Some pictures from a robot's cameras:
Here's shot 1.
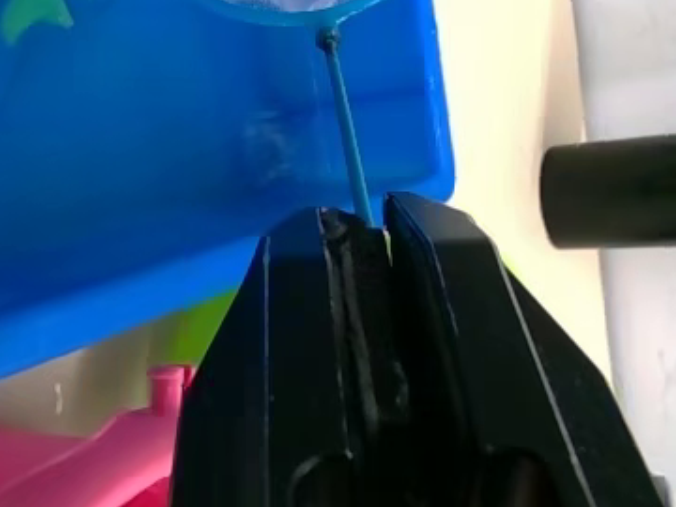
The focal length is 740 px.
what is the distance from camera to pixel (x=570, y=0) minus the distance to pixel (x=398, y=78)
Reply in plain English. It's 31.4 cm deeper.
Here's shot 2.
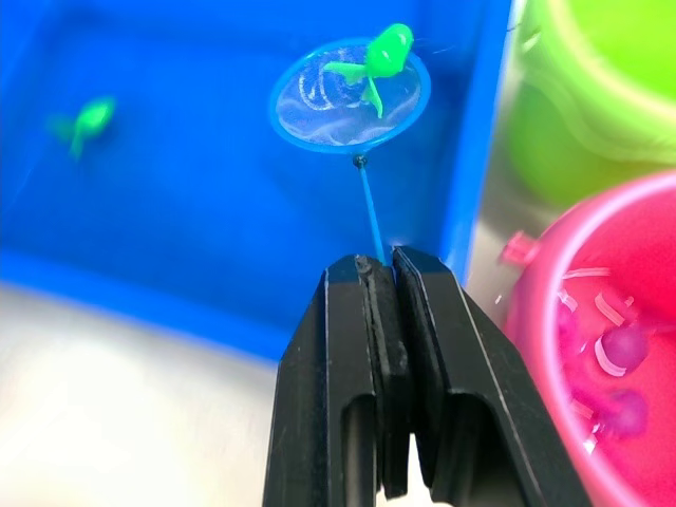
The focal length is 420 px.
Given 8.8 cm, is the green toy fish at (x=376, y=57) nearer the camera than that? No.
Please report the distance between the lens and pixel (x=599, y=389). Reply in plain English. Pixel (x=599, y=389) sits about 18.1 cm away.
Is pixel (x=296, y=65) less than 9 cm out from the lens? No.
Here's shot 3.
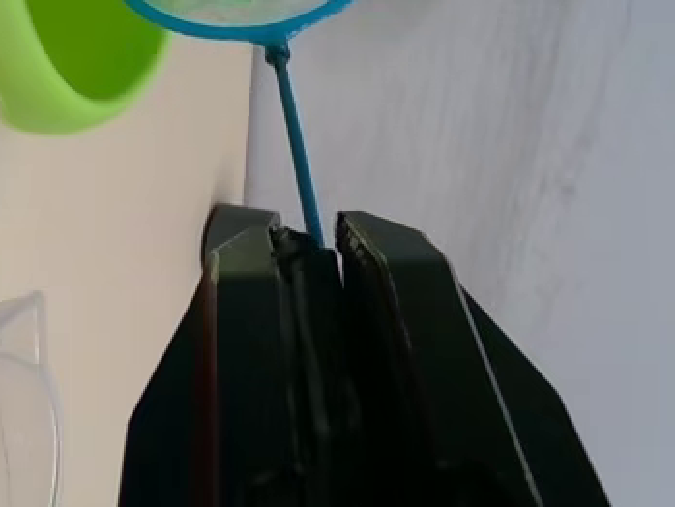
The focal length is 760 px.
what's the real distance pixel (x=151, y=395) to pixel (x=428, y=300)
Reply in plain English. Looks like 2.6 cm.
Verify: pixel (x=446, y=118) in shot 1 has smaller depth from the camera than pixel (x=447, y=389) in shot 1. No.
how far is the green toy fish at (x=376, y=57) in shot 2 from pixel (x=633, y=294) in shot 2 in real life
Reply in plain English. Around 15.8 cm.
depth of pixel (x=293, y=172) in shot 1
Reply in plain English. Approximately 26.1 cm.
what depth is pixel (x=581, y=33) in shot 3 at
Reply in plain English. Roughly 62.4 cm from the viewpoint.
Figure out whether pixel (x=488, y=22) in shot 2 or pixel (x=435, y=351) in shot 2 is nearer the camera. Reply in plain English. Pretty sure it's pixel (x=435, y=351) in shot 2.
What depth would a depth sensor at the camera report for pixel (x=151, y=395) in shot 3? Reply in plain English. About 6.4 cm from the camera.
